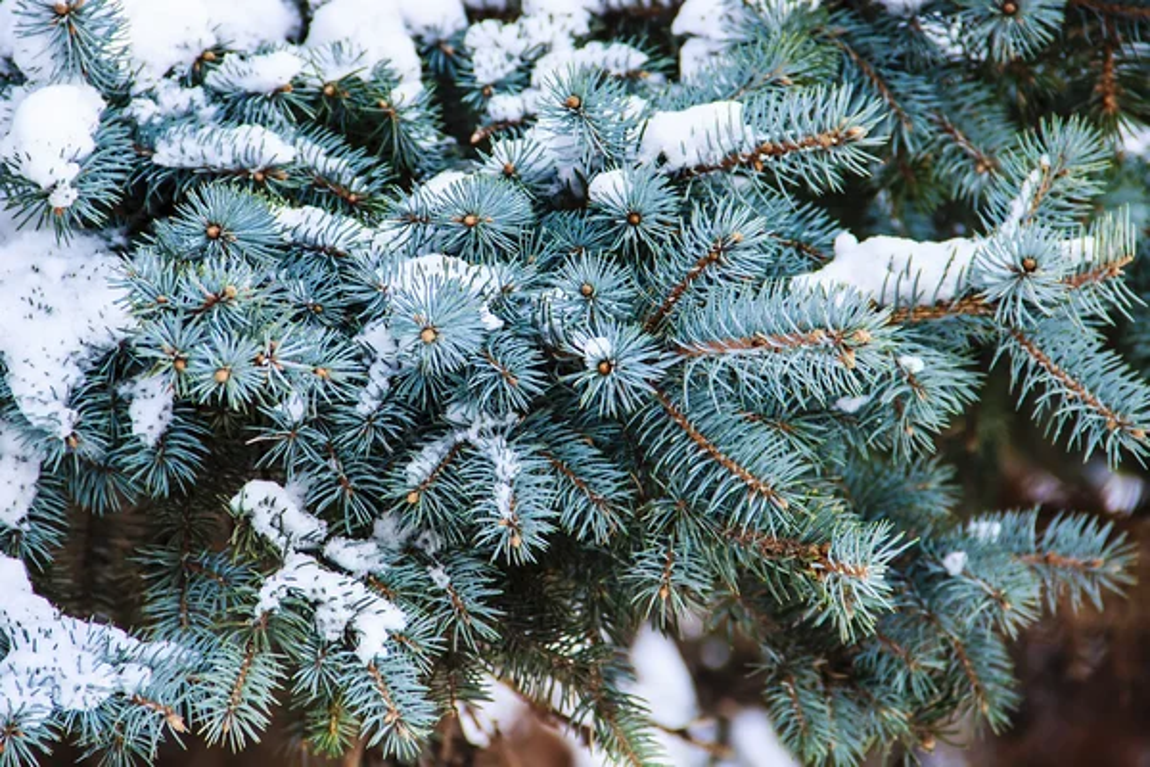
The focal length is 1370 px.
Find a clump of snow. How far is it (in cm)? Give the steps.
Position in the image: (317, 578)
Edge pixels: (244, 486), (386, 652)
Size in pixels = sqrt((386 - 244)^2 + (652 - 486)^2) = 218 px
Physical size: about 9.4 cm
Distance from the camera = focal length * physical size / size in pixels = 1370 * 9.4 / 218 = 59.1 cm
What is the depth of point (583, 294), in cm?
58.7
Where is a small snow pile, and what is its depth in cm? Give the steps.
Position in the image: (926, 259)
Edge pixels: (796, 286), (1087, 236)
Size in pixels = sqrt((1087 - 796)^2 + (286 - 236)^2) = 295 px
Physical size: about 13.1 cm
Distance from the camera = focal length * physical size / size in pixels = 1370 * 13.1 / 295 = 60.8 cm
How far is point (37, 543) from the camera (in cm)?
62.2
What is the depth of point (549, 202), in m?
0.653
